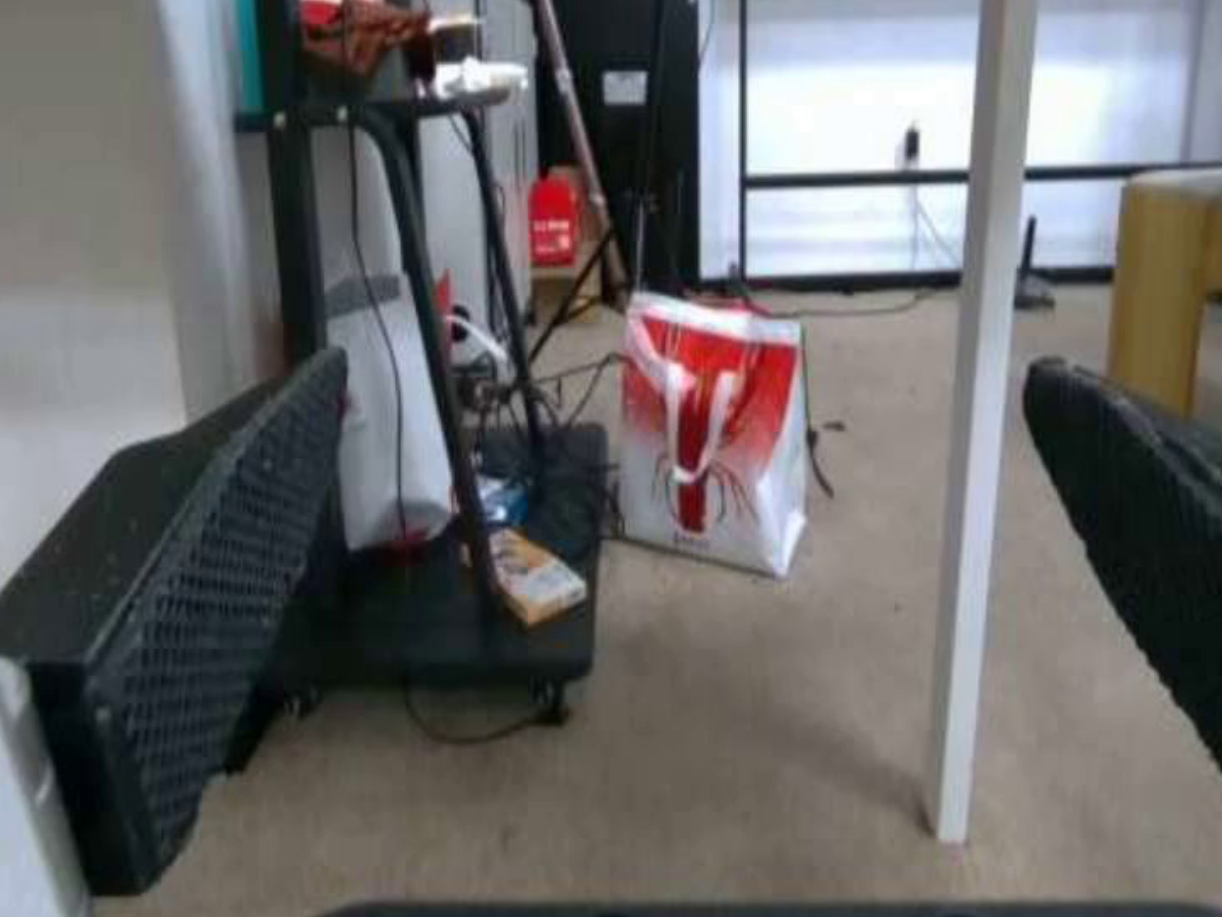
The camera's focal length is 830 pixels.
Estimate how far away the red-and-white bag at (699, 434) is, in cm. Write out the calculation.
True span ≈ 29.8 cm
Edges: (622, 431), (806, 439)
Span in pixels = sqrt((806 - 622)^2 + (439 - 431)^2) = 184 px
Depth = focal length * true span / span in pixels = 830 * 29.8 / 184 = 134.4 cm
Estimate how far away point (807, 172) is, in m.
2.901
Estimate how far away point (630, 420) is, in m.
1.374
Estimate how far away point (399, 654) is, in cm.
101.8
